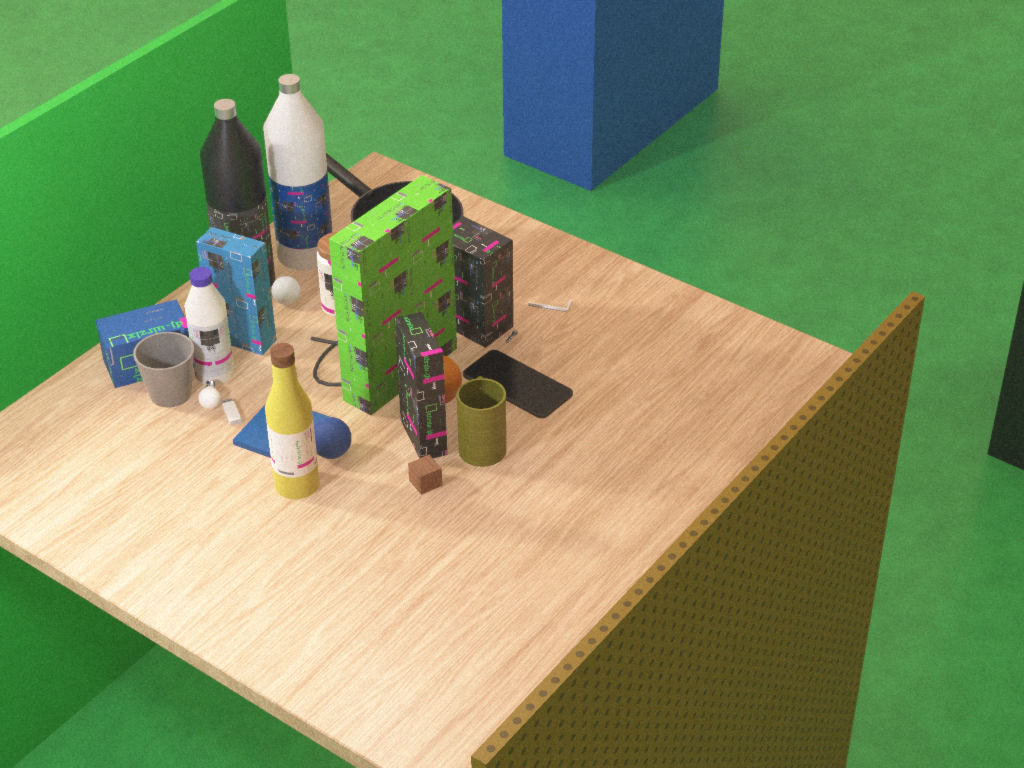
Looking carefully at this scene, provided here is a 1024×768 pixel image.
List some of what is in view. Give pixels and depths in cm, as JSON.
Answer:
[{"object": "block", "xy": [425, 474], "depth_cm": 248.7}, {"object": "cup", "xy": [166, 367], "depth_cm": 267.2}]

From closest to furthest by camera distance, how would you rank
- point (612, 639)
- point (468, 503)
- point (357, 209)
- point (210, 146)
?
point (612, 639) < point (468, 503) < point (210, 146) < point (357, 209)

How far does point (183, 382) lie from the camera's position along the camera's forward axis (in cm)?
262.1

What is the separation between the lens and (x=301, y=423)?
7.943ft

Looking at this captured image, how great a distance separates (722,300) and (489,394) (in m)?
0.465

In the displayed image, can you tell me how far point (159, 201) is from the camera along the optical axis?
3.024 metres

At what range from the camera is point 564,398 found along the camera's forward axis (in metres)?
2.639

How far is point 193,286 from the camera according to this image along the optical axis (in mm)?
2592

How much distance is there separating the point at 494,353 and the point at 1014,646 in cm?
133.4

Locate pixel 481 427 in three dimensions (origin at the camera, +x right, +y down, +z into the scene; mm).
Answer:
(-40, 58, 2499)

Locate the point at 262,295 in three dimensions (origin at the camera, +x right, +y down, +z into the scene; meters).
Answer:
(-0.355, -0.126, 2.677)

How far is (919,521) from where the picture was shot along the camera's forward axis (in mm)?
3735

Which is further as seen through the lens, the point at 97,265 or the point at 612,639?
the point at 97,265

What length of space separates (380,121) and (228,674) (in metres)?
2.797

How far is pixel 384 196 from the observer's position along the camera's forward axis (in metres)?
2.902

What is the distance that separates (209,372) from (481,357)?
1.271ft

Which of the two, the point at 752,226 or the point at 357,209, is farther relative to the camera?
the point at 752,226

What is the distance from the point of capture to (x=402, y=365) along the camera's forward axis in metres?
2.521
